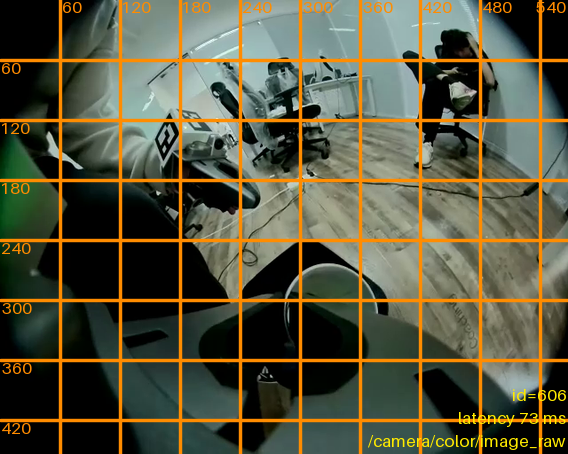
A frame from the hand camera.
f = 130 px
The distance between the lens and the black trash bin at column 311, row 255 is 26.6 cm.
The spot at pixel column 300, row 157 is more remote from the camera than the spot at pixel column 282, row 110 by 39.8 cm.
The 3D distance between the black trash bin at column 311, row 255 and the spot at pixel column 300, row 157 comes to 132.7 cm.
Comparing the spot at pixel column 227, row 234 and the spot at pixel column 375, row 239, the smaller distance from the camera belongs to the spot at pixel column 375, row 239.
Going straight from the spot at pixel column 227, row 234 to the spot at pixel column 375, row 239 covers 85.8 cm.
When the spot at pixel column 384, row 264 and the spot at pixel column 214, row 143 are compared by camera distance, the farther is the spot at pixel column 384, row 264.
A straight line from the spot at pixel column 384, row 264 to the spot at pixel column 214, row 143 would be 56.3 cm long.
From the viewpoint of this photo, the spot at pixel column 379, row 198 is 58.3 cm away.
